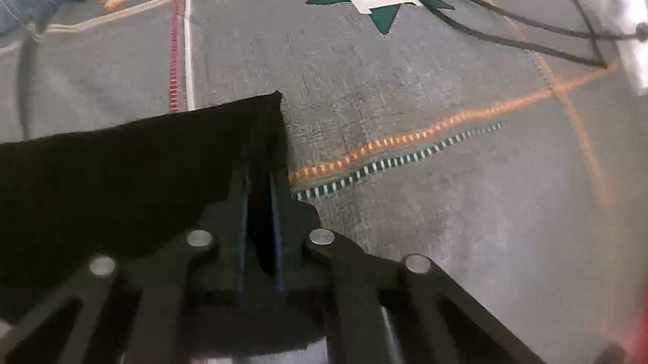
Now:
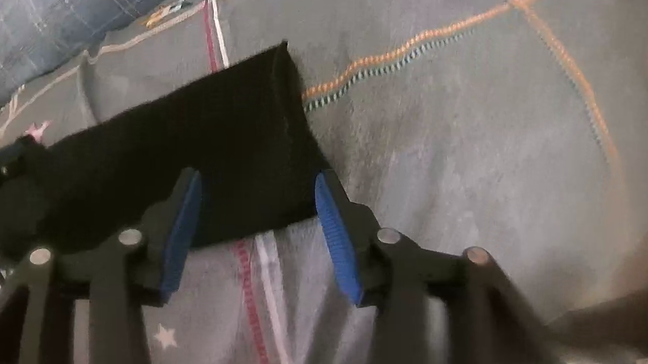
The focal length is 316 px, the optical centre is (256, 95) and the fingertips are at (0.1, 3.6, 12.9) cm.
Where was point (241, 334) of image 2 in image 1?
out of view
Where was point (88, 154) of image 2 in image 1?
[8, 176]
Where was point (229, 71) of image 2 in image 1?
[197, 114]
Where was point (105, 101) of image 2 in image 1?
[38, 99]
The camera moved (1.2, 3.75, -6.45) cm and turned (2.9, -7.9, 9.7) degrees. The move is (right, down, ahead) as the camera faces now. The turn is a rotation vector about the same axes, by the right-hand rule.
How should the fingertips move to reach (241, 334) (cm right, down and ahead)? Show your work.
Same point in image 1: out of view, so can't triangulate
Depth ≈ 13.2 cm
Right of the camera ≈ -0.8 cm
Down from the camera ≈ 12.6 cm
Offset = (right, down, depth) - fingertips = (-0.8, 12.6, 13.2) - (0.1, 3.6, 12.9) = (-0.9, 9.0, 0.3) cm
If I closed now, would that point be between the fingertips? no
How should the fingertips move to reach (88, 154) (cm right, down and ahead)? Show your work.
Same point in image 1: (8, 176)
Lens distortion: too large to triangulate
Depth ≈ 22.2 cm
Right of the camera ≈ -13.3 cm
Down from the camera ≈ 4.7 cm
Offset = (right, down, depth) - fingertips = (-13.3, 4.7, 22.2) - (0.1, 3.6, 12.9) = (-13.4, 1.1, 9.3) cm
If I closed now, would that point be between the fingertips? no
